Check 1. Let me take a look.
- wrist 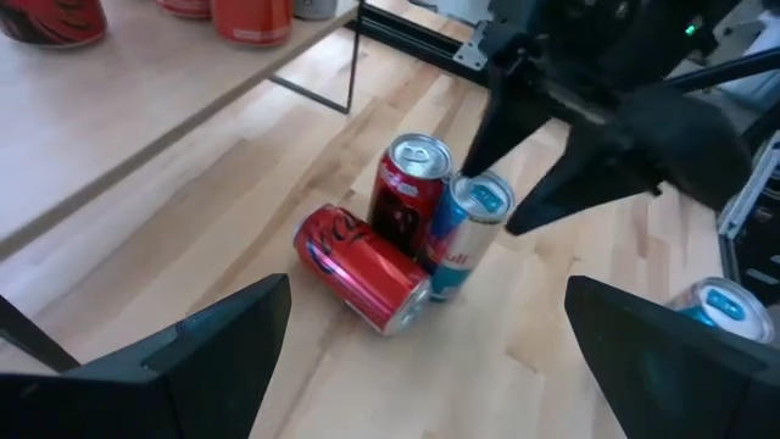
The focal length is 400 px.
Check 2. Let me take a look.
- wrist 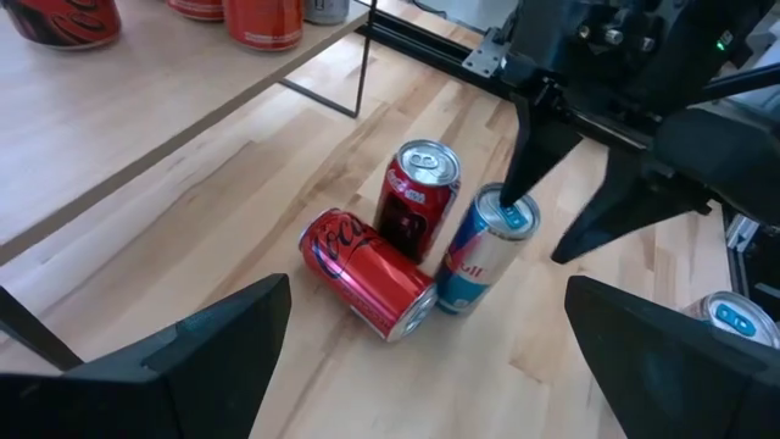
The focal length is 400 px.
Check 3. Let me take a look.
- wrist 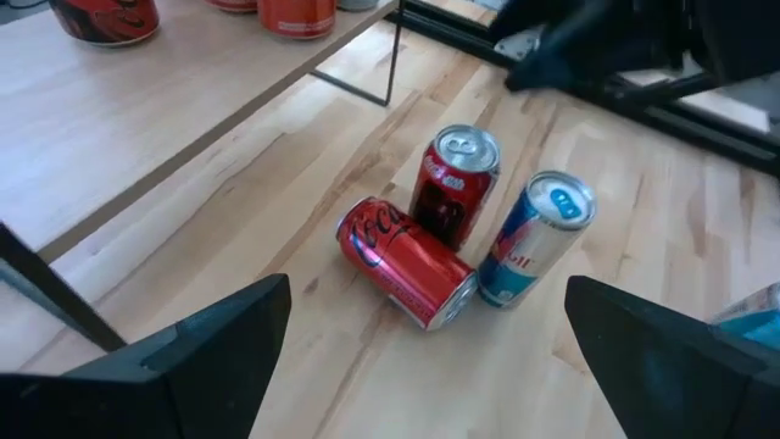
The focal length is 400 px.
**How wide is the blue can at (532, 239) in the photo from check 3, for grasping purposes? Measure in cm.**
approx. 4.8 cm

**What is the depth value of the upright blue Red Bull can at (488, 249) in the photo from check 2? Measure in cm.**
approx. 29.8 cm

